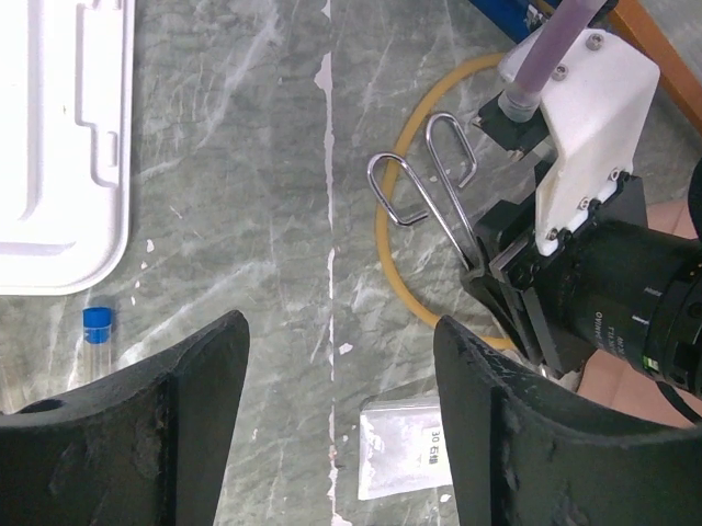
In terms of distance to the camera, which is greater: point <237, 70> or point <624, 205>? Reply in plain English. The more distant is point <237, 70>.
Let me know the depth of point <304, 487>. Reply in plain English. I'd estimate 11.8 inches.
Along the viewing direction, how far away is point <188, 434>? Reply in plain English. It's 3.8 inches away.
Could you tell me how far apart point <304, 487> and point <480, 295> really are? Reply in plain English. Somewhere around 6.5 inches.
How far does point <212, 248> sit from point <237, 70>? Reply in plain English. It's about 3.8 inches.
